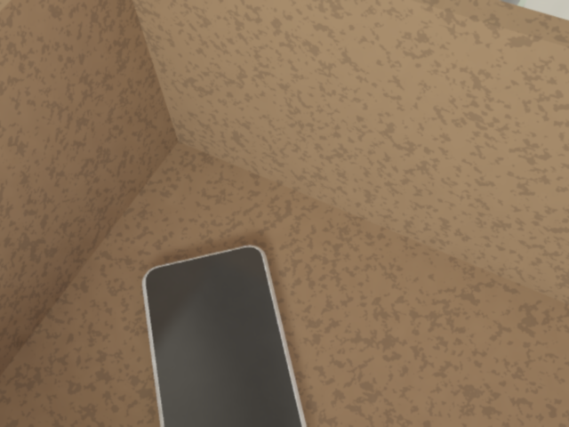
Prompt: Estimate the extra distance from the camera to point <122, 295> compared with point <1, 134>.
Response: 0.089 m

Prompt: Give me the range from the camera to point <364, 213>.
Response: 0.424 m

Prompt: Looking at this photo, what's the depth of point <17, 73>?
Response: 0.321 m

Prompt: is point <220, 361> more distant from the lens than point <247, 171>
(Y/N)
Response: N

